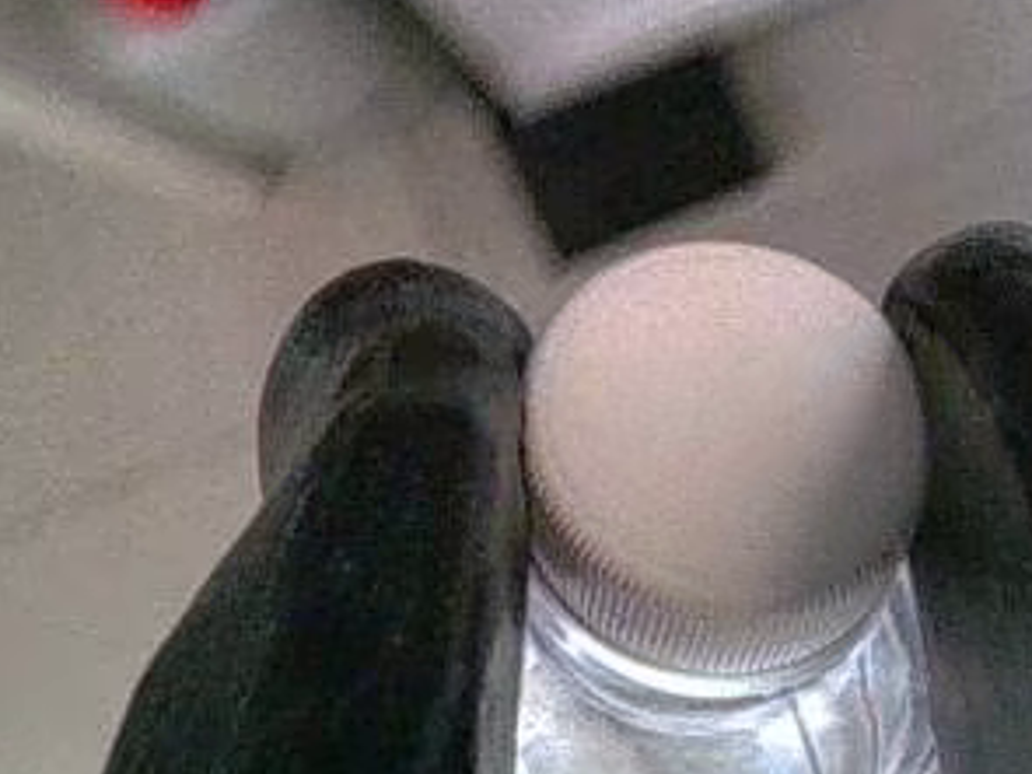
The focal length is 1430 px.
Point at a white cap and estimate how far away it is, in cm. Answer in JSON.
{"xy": [711, 453], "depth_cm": 8.8}
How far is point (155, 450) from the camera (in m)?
0.76
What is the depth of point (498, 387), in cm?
8.5
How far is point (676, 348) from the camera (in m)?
0.09
